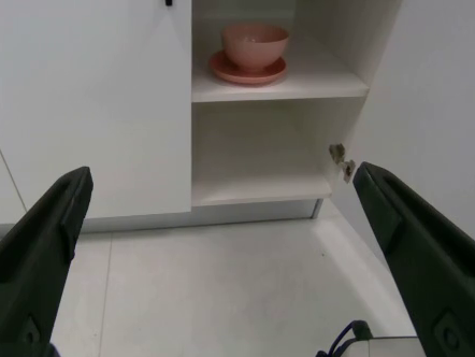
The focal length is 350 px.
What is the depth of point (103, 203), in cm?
82.8
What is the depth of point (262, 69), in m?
0.755
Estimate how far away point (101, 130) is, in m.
0.703
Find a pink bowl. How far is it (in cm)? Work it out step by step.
Position in the image: (264, 48)
Edge pixels: (224, 47), (285, 47)
Apparent size = 285 - 224 = 61 px
Actual size: about 12.7 cm
Depth = focal length * actual size / apparent size = 350 * 12.7 / 61 = 72.9 cm
